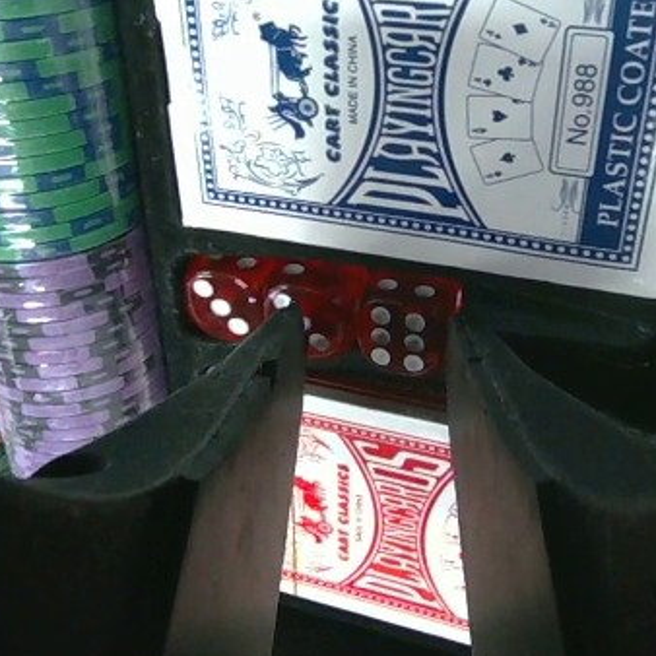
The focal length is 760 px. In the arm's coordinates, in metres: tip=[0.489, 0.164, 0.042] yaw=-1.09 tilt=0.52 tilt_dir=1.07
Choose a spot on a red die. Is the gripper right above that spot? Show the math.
Red die: pixel (404, 317)
Going straight down, the gripper lands at: (373, 324)
Offset right in the picture ≈ 0.007 m
Offset up in the picture ≈ 0.004 m
Picture right, in the arm's axes = (cos(yaw), sin(yaw)) = (cos(-1.09), sin(-1.09)) = (0.462, -0.887)
Picture up, in the arm's axes = (-sin(yaw), cos(yaw)) = (0.887, 0.462)
Move = offset right · picture right + offset up · picture up = 0.007 · (0.462, -0.887) + 0.004 · (0.887, 0.462) = (0.007, -0.004) m
Goal = tip + move = (0.489, 0.164) + (0.007, -0.004) = (0.496, 0.160) m
Length of the move = √(0.007² + (-0.004)²) = 0.008 m
Lined up (within 0.02 m)? 0.008 < 0.02, so yes
